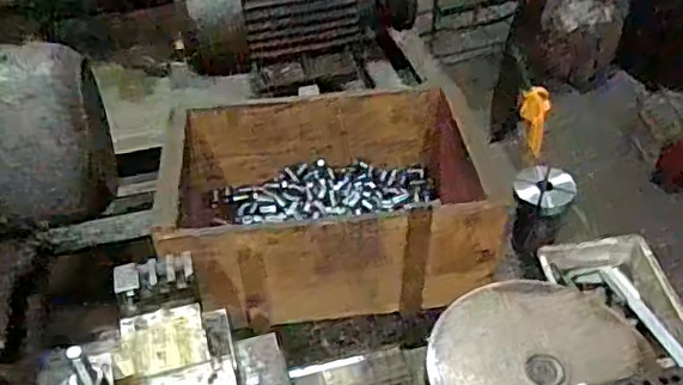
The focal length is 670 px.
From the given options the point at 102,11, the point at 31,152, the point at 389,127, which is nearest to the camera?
the point at 31,152

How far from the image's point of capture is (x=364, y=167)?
887 mm

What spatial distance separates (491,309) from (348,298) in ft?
0.634

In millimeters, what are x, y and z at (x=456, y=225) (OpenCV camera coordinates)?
(120, 34, 701)

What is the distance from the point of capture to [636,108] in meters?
2.066

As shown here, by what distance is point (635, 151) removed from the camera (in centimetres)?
204.8

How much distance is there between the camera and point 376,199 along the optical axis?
0.855m

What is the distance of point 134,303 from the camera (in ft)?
1.886

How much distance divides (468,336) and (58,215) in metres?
0.411

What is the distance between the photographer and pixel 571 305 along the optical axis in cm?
59.1

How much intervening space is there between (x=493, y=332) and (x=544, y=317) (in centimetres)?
5.0

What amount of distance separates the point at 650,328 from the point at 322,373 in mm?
362

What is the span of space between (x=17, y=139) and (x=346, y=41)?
54.4 centimetres

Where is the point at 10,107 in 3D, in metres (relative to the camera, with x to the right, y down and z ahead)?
(-0.314, -0.081, 0.631)

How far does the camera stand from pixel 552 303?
0.594 m

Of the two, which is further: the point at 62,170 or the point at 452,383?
the point at 62,170

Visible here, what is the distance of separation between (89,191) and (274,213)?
0.804 feet

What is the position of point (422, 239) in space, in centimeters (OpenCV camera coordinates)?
(8.3, 4.8, 68.4)

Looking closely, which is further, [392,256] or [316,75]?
[316,75]

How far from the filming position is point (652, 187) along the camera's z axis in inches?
78.96

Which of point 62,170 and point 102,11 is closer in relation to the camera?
point 62,170

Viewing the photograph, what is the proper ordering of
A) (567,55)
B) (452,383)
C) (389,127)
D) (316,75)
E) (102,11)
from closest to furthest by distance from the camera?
1. (452,383)
2. (389,127)
3. (316,75)
4. (102,11)
5. (567,55)

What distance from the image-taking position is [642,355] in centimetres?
55.4
